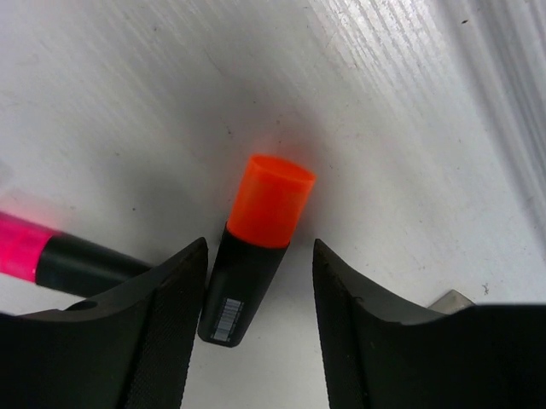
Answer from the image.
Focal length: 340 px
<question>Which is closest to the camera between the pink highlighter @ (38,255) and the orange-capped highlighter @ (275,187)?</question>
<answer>orange-capped highlighter</answer>
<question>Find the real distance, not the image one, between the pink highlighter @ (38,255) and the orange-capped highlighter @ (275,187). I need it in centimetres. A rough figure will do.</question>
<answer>11</answer>
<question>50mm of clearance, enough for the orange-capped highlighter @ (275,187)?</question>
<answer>yes</answer>
